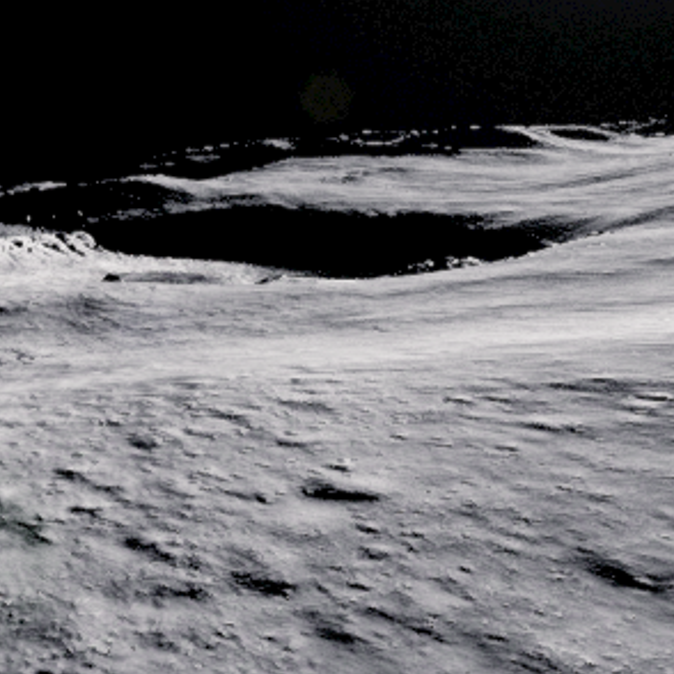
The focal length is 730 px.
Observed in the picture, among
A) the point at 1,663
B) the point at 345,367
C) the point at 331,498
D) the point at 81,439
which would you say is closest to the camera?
the point at 1,663

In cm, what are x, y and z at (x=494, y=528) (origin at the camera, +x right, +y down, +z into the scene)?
(237, 289, 1287)

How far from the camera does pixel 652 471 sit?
1476cm

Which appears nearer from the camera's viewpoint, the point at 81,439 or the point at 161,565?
the point at 161,565

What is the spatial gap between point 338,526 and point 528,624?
3.50 m

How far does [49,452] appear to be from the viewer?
55.2ft

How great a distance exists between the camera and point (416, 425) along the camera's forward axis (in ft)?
59.0

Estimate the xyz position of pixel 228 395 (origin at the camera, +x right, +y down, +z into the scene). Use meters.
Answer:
(-3.33, 1.60, 22.01)

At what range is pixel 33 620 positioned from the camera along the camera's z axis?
1055 cm

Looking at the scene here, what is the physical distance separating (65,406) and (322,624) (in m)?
13.7

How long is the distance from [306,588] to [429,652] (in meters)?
2.06

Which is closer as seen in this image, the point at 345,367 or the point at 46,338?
the point at 345,367

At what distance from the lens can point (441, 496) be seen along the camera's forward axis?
13988mm

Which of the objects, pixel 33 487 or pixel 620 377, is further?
pixel 620 377

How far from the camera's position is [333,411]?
1937 centimetres

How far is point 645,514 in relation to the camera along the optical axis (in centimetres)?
1319

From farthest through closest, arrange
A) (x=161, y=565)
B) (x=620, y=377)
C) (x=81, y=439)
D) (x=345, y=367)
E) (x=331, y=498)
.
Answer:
(x=345, y=367) → (x=620, y=377) → (x=81, y=439) → (x=331, y=498) → (x=161, y=565)

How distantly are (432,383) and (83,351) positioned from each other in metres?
31.3

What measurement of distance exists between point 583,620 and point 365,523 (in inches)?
144

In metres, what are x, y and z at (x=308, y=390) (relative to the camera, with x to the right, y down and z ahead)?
(-0.99, 1.43, 22.11)

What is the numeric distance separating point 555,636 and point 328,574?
123 inches

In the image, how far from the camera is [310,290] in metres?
66.4

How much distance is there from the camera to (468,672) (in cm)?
964
